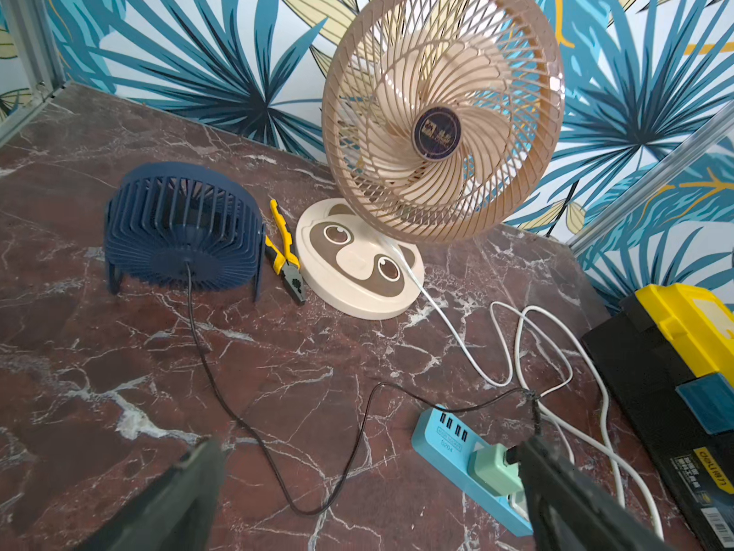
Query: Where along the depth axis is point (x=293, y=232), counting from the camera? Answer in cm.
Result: 47.6
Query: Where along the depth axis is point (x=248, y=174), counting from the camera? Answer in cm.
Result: 50.9
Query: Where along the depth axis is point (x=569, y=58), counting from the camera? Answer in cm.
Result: 55.0
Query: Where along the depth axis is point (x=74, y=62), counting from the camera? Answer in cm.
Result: 48.2
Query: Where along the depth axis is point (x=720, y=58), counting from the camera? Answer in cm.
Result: 57.2
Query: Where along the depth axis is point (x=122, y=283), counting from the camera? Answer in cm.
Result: 33.6
